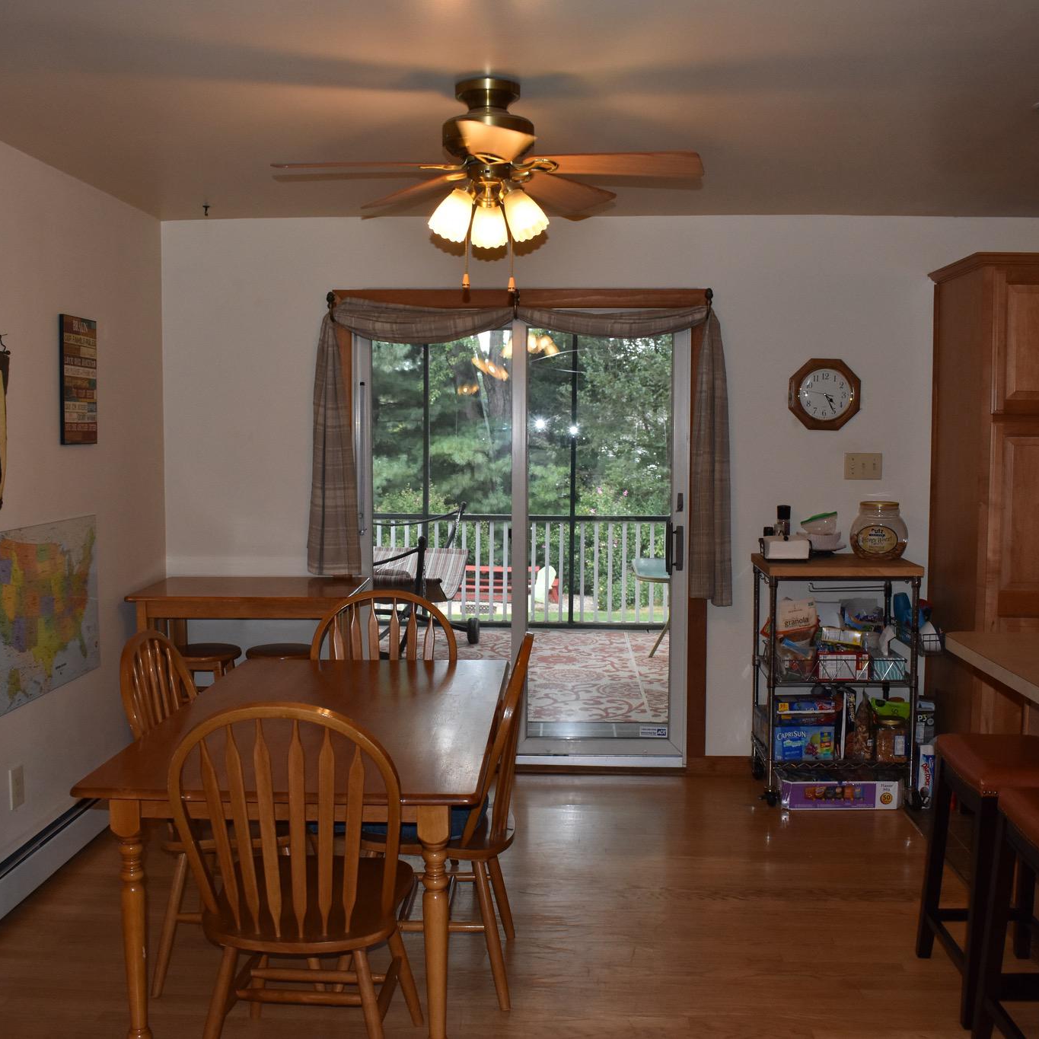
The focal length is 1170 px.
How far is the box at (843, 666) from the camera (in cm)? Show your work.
Opposite edges: (816, 666), (869, 666)
Physical span ~ 22.0 cm
Apparent span = 869 - 816 = 53 px
Depth = focal length * physical span / apparent span = 1170 * 22.0 / 53 = 485.7 cm
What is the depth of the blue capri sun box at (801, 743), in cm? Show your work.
Opposite edges: (773, 743), (836, 742)
Physical span ~ 26.2 cm
Apparent span = sqrt((836 - 773)**2 + (743 - 742)**2) = 63 px
Depth = focal length * physical span / apparent span = 1170 * 26.2 / 63 = 486.6 cm
